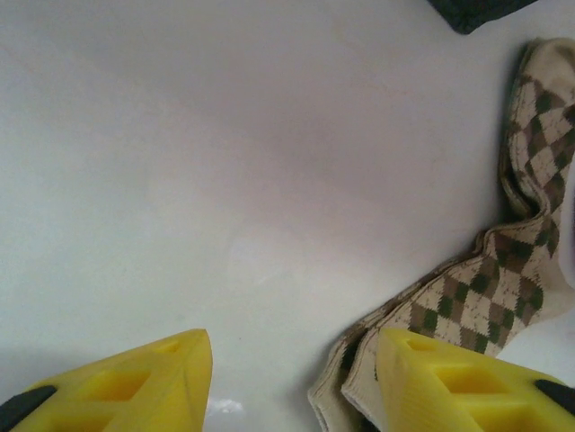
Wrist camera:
Question: How far away does the checkered sock @ x=485, y=297 sit from the point where this was shot?
Answer: 21.4 cm from the camera.

Question: I want to know how far the spot at x=436, y=131 is from the camera.
Answer: Looks like 19.9 cm.

Question: What's the camera depth reading for the spot at x=290, y=87?
Answer: Depth: 15.6 cm.

Question: Could you work out the distance between the checkered sock @ x=485, y=297 and the spot at x=436, y=131?
Answer: Straight line: 10.5 cm.

